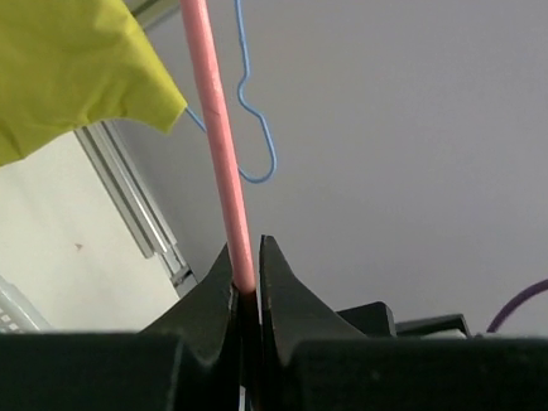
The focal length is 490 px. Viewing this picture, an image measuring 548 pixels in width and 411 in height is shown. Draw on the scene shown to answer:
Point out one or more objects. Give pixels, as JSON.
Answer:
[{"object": "pink hanger", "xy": [210, 96]}]

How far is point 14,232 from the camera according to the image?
570 millimetres

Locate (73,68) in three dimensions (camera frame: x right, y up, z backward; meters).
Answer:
(-0.170, 0.116, -0.408)

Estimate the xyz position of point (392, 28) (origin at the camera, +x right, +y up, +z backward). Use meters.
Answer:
(0.149, 0.224, -0.618)

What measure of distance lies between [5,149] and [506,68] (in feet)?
1.861

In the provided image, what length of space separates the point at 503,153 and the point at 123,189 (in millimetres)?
531

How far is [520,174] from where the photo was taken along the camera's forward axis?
0.640m

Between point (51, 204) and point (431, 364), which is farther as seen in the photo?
point (51, 204)

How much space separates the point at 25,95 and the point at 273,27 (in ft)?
1.172

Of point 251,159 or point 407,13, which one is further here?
point 251,159

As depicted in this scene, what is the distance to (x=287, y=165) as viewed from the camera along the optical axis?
0.737 m

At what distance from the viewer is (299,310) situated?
0.297 feet

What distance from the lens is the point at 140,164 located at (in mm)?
826

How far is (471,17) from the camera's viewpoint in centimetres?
58.4

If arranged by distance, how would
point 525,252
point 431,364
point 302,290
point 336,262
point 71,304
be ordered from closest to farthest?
point 431,364, point 302,290, point 71,304, point 525,252, point 336,262

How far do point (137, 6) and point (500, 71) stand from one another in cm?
45.3

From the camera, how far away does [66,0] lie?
15.36 inches

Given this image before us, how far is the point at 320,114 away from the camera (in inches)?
27.21
